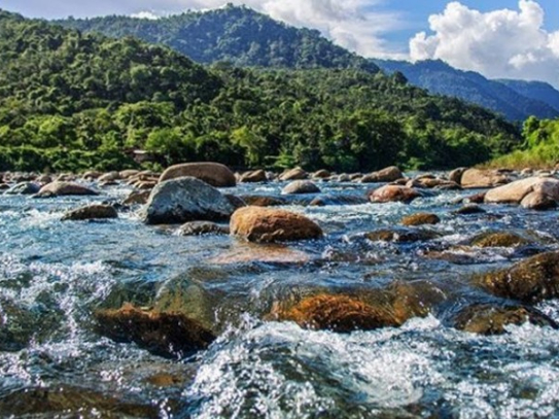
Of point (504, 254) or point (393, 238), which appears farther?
point (393, 238)

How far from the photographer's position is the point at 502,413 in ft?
12.7

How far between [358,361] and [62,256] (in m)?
5.69

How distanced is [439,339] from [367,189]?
18234mm

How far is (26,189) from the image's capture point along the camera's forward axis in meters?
24.5

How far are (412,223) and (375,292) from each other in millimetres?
5559

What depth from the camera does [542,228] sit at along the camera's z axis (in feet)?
36.3

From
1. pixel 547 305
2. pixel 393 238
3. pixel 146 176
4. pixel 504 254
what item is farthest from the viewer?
pixel 146 176

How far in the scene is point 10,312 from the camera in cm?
636

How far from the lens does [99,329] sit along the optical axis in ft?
19.3

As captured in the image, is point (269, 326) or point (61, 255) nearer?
point (269, 326)

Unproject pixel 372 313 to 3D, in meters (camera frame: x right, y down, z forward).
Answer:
(0.89, 1.00, 5.93)

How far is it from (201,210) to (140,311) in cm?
763

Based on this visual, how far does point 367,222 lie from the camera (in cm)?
1274

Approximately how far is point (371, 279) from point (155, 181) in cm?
2168

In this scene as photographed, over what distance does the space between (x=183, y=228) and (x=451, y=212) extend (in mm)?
6235

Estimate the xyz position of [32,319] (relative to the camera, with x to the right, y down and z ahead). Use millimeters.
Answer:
(-2440, 1089, 6251)

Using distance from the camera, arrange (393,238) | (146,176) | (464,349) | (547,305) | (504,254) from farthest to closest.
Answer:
(146,176) > (393,238) > (504,254) > (547,305) > (464,349)

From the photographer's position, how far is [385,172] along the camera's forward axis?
2991 cm

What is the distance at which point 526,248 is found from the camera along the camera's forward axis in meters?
8.96

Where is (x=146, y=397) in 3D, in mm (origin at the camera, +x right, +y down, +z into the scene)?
(-890, 1265, 4215)

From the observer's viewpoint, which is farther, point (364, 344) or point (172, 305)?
point (172, 305)

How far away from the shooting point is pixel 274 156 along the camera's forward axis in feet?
249
